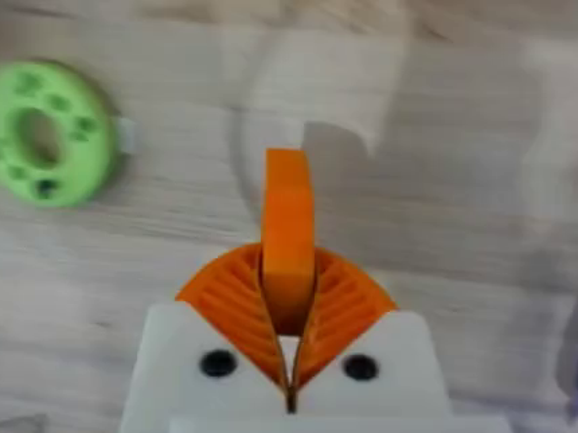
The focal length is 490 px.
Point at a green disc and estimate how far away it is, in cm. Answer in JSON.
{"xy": [34, 88], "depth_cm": 29.4}
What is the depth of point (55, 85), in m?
0.288
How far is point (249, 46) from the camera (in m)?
0.284
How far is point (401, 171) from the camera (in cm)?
29.8
